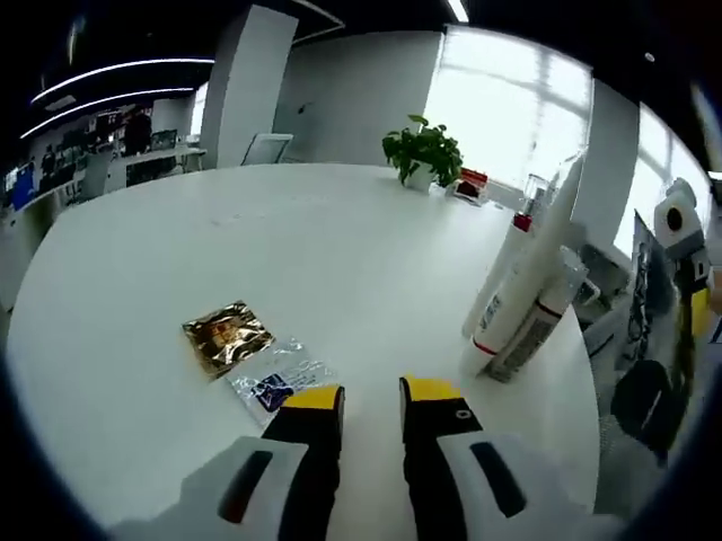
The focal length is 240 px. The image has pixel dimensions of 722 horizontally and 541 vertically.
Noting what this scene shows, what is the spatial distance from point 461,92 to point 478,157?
742 millimetres

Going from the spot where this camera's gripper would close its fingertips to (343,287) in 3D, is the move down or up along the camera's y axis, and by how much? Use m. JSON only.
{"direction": "up", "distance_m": 0.031}

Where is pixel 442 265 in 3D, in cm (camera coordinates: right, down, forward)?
(11.7, -0.7, 35.6)

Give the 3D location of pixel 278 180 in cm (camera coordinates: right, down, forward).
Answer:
(-26.5, -26.5, 64.2)

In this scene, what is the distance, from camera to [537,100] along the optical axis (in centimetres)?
144.0

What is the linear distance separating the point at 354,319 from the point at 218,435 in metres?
0.151

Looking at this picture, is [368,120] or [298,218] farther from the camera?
[368,120]

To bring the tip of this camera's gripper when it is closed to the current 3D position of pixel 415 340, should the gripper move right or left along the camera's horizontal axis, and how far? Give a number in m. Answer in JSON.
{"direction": "right", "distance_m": 0.046}

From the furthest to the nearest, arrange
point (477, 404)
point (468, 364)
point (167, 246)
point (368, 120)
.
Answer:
point (368, 120), point (167, 246), point (468, 364), point (477, 404)

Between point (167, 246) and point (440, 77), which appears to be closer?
point (167, 246)

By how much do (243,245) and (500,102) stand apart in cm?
262.3

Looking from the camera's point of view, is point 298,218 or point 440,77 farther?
point 440,77

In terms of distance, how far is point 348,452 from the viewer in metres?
0.108

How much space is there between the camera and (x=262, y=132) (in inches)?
89.02

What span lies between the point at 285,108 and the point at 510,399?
12.546ft

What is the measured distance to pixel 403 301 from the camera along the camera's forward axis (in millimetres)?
253

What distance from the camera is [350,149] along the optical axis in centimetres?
258.7

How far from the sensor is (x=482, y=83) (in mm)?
1668

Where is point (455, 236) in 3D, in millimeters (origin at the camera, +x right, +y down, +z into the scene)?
(198, -76, 507)

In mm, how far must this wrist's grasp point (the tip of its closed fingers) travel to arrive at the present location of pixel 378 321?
93

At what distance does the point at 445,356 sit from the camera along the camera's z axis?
19.2 cm

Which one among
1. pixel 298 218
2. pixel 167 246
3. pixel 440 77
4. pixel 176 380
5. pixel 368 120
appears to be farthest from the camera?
pixel 368 120

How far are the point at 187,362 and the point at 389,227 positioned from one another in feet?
1.313

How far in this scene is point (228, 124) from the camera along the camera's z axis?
1.839m

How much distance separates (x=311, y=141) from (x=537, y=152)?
8.841 feet

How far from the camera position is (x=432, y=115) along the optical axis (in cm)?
208.2

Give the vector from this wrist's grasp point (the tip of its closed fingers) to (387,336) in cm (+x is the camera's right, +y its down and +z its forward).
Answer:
(2.0, 0.8, 7.8)
